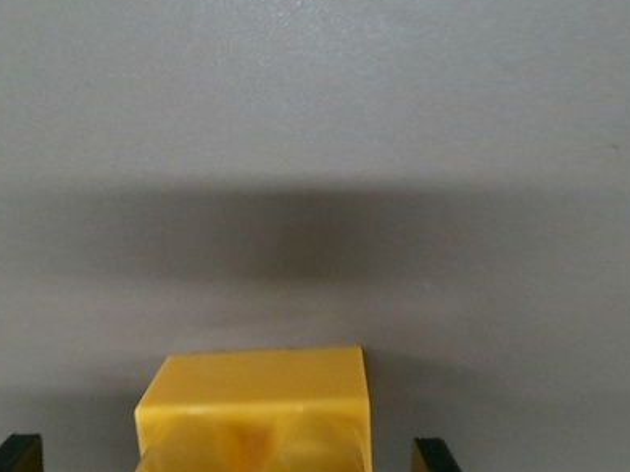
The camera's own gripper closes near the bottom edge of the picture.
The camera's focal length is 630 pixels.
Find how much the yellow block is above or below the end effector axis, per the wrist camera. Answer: 0.7 centimetres up
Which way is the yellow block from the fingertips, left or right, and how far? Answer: 1.0 centimetres to the right
